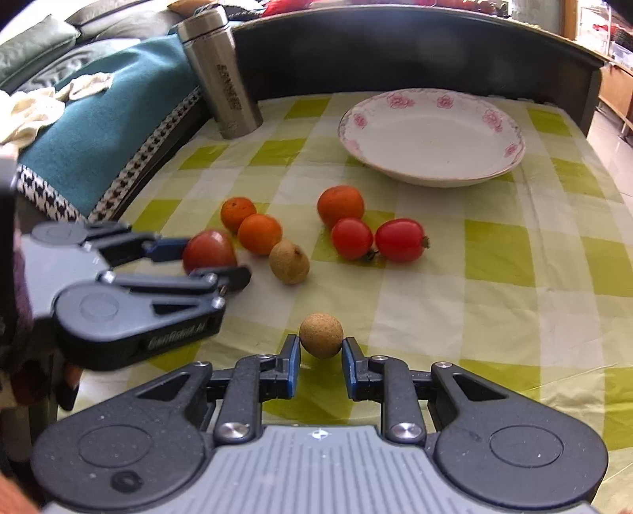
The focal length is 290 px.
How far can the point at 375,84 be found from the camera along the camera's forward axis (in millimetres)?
353

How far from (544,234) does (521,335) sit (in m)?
0.09

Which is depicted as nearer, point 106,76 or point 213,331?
point 213,331

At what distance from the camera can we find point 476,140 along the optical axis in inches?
9.73

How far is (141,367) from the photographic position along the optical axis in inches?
7.50

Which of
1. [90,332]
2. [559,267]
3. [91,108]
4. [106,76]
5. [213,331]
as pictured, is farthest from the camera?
[106,76]

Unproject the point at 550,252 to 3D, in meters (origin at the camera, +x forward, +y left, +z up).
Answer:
(0.174, -0.177, 0.018)

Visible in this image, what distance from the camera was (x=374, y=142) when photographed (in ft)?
0.89

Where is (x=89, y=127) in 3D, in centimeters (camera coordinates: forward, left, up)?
(24.0, 27.5, 17.8)

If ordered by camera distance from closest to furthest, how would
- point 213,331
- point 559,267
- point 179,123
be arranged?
point 213,331 < point 559,267 < point 179,123

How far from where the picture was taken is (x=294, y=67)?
35.5 centimetres

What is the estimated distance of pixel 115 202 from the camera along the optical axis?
29.6 cm

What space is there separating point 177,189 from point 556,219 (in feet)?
1.29

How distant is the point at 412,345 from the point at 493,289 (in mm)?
70

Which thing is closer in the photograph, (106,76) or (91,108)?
(91,108)

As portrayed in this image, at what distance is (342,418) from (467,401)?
0.10 meters

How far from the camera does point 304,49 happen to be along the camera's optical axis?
1.067ft

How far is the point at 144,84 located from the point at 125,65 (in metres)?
0.07

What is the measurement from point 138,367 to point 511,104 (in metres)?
0.51

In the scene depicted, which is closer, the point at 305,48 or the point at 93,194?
the point at 93,194

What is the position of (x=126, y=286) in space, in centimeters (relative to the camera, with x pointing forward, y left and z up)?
(12.4, 9.5, -0.6)

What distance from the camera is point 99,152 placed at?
0.861ft

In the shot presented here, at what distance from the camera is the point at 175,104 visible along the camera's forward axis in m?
0.37
